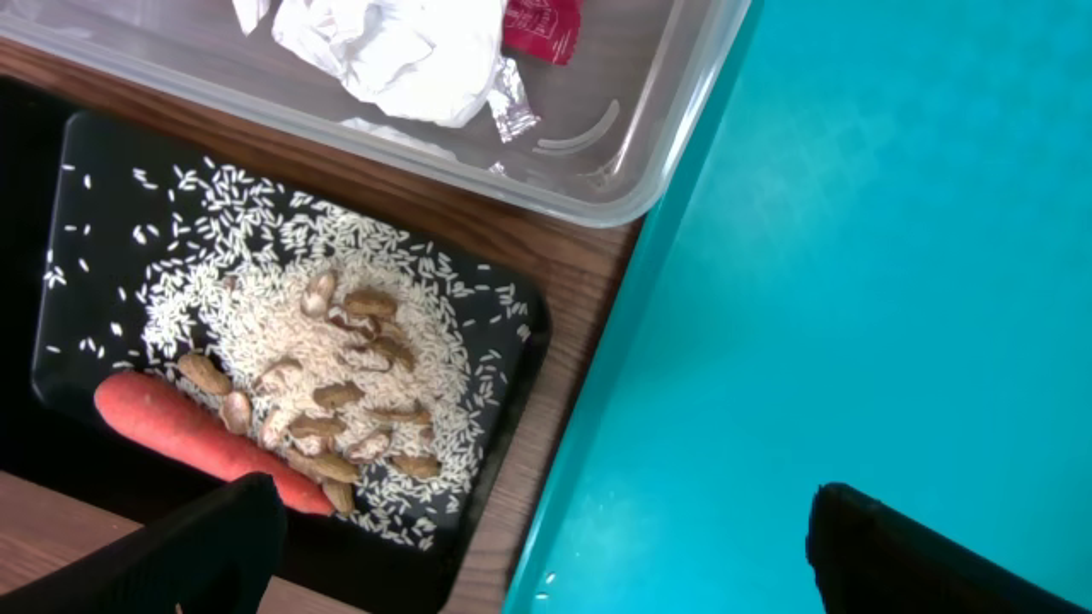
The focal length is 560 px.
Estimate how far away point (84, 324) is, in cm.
29.3
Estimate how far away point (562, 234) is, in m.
0.26
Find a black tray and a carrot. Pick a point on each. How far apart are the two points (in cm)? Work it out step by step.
Black tray: at (62, 449), depth ≈ 29.9 cm
Carrot: at (145, 410), depth ≈ 27.8 cm
Difference across the image ≈ 6.7 cm
Depth difference = 29.9 − 27.8 = 2.1 cm
Distance = √(difference across the image² + depth difference²) = √(6.7² + 2.1²) = 7.0 cm
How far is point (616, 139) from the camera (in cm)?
24.7
